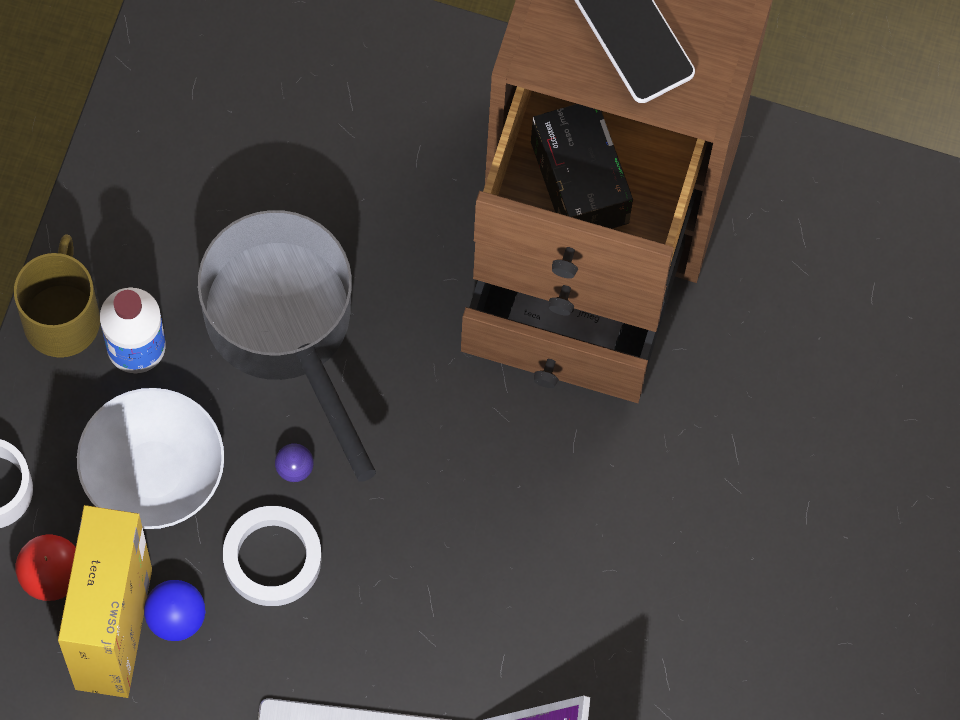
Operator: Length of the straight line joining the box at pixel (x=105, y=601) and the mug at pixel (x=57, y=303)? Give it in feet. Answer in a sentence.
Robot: I'd say 1.5 feet.
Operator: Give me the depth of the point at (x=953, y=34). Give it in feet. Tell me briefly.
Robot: Roughly 17.4 feet from the viewpoint.
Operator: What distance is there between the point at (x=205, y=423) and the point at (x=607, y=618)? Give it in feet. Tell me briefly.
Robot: Somewhere around 1.6 feet.
